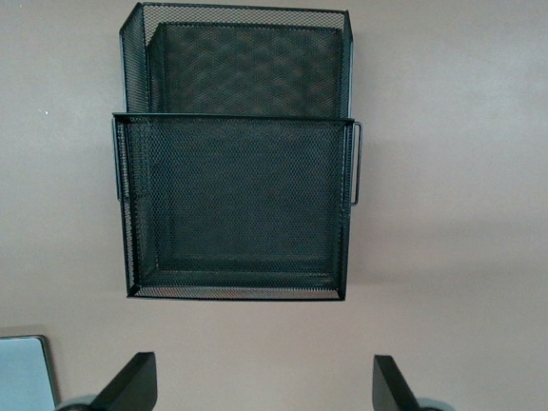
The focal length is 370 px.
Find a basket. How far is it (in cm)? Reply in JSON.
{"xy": [243, 81], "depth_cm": 50.5}
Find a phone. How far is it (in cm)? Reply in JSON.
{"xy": [20, 384], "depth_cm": 58.5}
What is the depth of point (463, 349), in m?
0.596
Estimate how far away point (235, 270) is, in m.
0.513
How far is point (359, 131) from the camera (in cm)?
51.5
